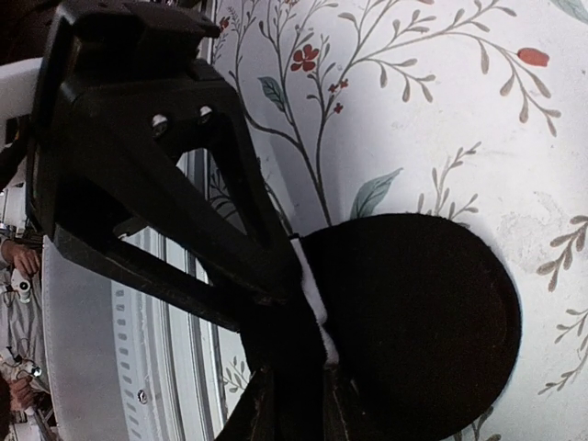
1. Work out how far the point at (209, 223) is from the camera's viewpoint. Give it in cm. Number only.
7.9
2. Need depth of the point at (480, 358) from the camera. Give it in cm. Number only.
7.0
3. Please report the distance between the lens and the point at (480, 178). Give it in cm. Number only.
8.2
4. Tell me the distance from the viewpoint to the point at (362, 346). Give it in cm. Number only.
9.2
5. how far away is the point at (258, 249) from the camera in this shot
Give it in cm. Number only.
9.0
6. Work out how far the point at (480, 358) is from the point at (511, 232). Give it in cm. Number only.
3.7
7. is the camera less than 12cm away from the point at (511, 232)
yep
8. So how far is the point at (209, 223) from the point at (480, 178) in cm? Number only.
7.9
